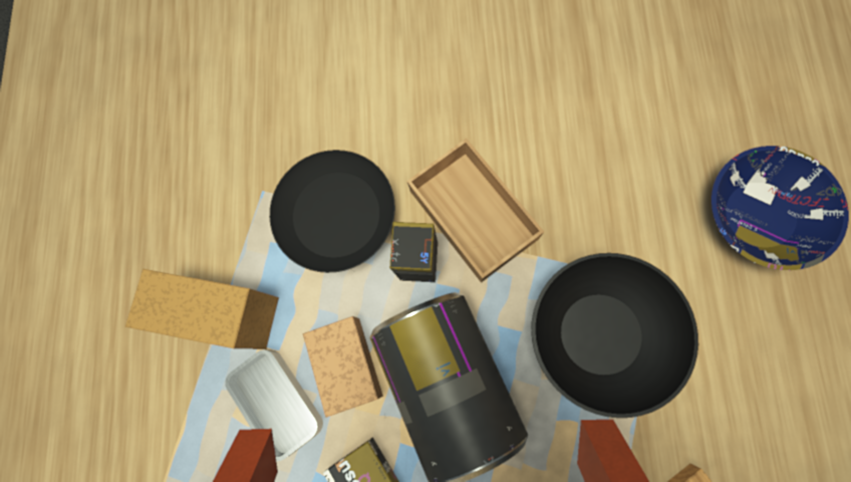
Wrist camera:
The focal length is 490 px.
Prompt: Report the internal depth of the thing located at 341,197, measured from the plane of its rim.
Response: 1.4 centimeters

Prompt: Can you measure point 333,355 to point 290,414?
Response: 6.3 centimeters

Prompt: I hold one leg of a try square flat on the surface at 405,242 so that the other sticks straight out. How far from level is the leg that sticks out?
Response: 90°

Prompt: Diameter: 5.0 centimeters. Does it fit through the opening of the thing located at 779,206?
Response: yep

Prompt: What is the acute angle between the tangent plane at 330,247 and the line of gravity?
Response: 90°

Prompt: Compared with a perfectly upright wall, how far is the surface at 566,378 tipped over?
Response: 44°

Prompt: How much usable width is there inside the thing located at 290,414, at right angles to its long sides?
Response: 3.7 centimeters

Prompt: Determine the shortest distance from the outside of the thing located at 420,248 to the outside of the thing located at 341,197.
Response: 0.9 centimeters

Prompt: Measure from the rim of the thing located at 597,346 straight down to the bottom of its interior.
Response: 3.3 centimeters

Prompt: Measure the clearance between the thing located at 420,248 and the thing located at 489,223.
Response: 0.8 centimeters

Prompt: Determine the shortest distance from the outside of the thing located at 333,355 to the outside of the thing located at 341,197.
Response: 3.7 centimeters

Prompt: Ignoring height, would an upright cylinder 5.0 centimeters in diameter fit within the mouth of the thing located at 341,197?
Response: yep

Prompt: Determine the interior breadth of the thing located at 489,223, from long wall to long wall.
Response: 5.4 centimeters

